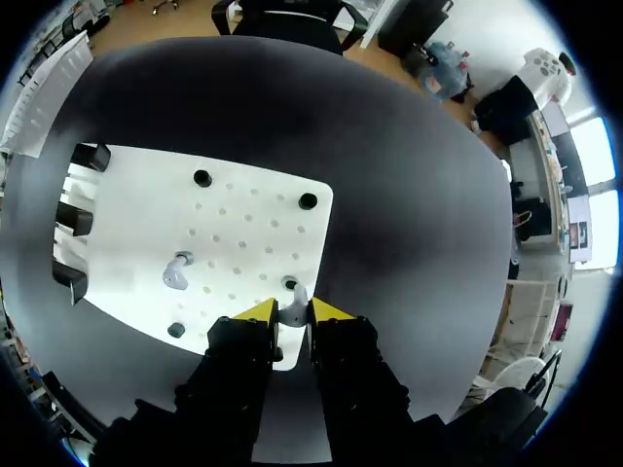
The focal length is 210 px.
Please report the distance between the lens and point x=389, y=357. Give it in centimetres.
about 16 centimetres

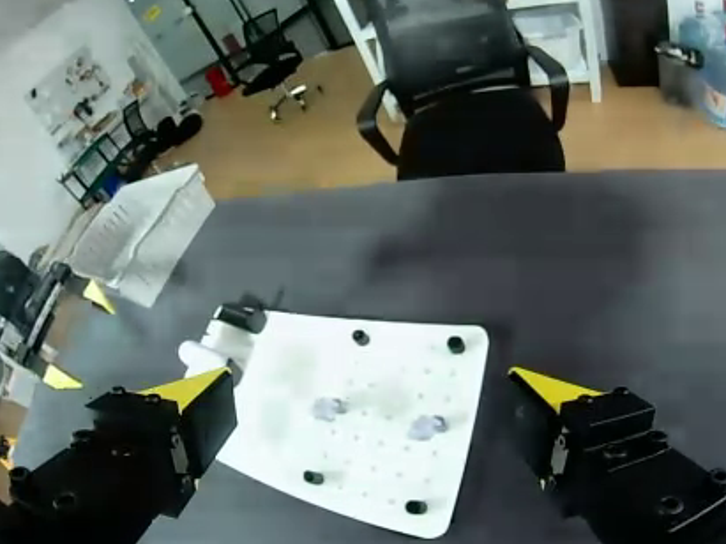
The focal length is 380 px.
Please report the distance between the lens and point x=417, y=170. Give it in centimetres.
about 100 centimetres

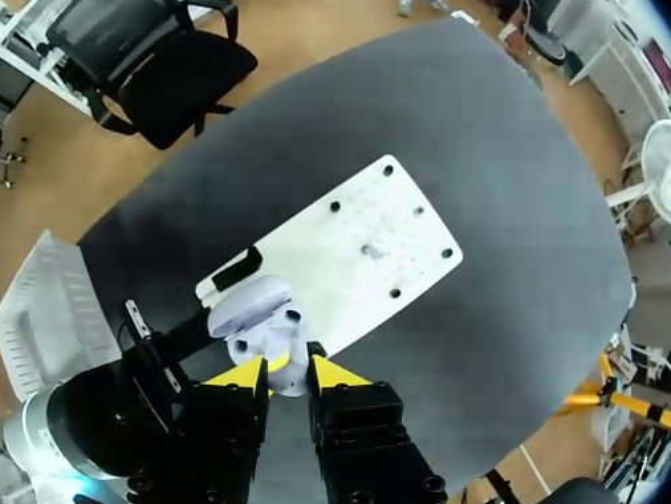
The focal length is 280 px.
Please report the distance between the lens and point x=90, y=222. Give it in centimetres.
about 110 centimetres

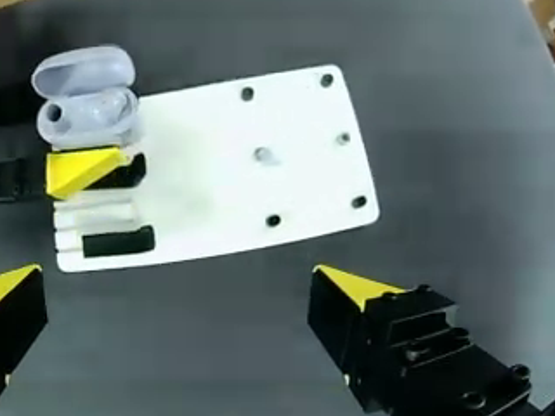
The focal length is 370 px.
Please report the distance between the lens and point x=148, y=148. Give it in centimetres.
about 32 centimetres

